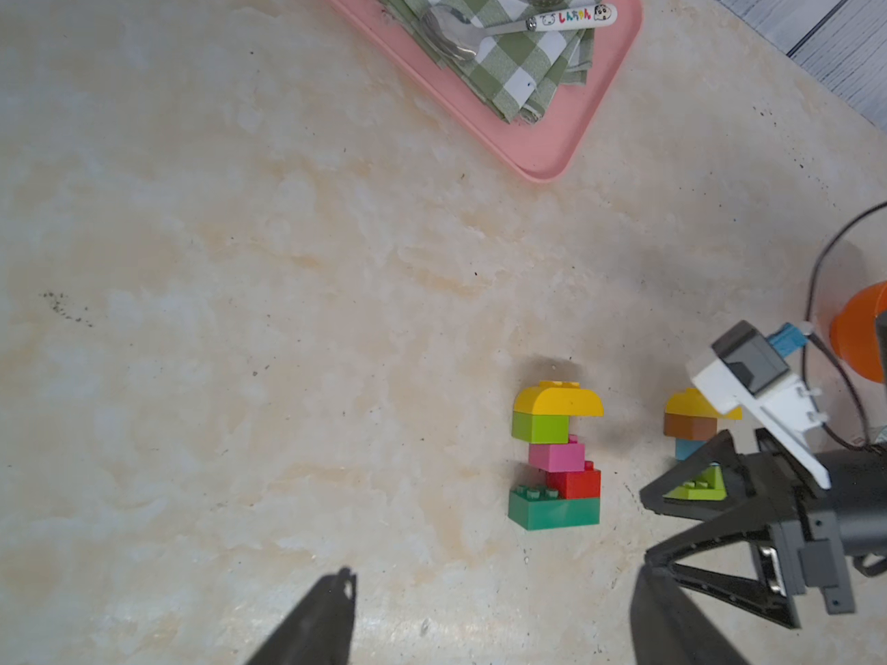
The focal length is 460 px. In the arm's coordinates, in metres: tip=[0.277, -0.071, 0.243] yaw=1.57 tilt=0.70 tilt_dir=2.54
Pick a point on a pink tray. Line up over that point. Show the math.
Pink tray: pixel (555, 158)
Where the gripper would land: (332, 442)
Gap right in the image: about 0.168 m
Gap up in the image: about 0.208 m
Image right, in the arm's axes = (cos(yaw), sin(yaw)) = (cos(1.57), sin(1.57)) = (0.001, 1.000)
Image up, in the arm's axes = (-sin(yaw), cos(yaw)) = (-1.000, 0.001)
Move = gap right * image right + gap up * image up = 0.168 * (0.001, 1.000) + 0.208 * (-1.000, 0.001) = (-0.208, 0.168) m
New position = tip + move = (0.277, -0.071) + (-0.208, 0.168) = (0.069, 0.097) m
Length of the move = sqrt((-0.208)^2 + 0.168^2) = 0.267 m
Lined up before moving (within 0.02 m)? 0.267 >= 0.02, so no
